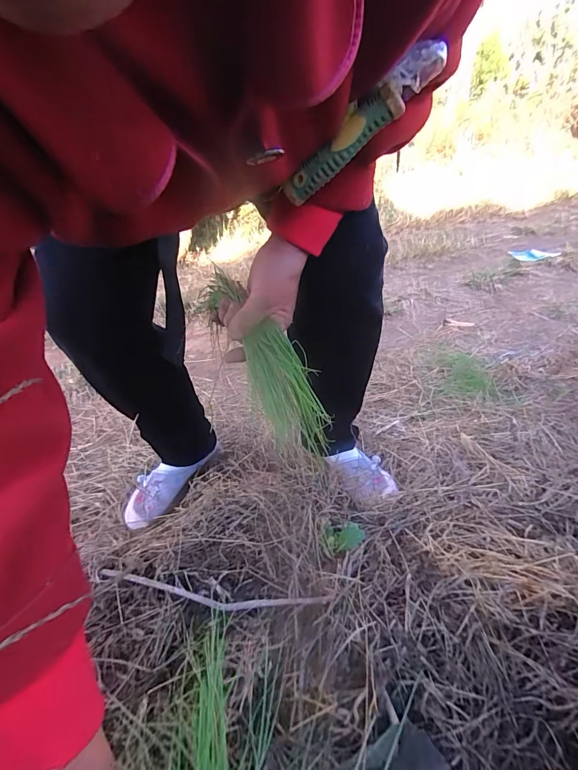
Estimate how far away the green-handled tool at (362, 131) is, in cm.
29.9
